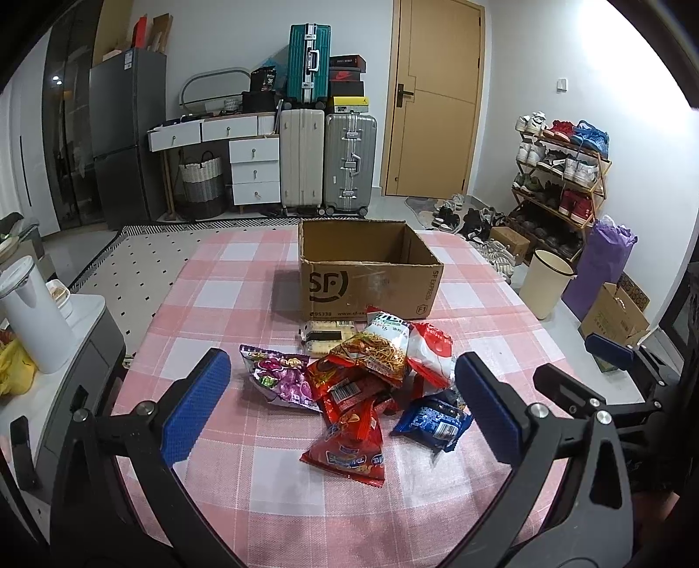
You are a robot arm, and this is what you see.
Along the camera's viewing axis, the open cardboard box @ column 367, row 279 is 37 cm out.
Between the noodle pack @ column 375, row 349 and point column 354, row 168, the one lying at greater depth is point column 354, row 168.
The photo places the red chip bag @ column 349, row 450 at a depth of 19 cm.
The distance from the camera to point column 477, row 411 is 8 cm.
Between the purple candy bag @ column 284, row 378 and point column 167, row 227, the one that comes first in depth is the purple candy bag @ column 284, row 378.
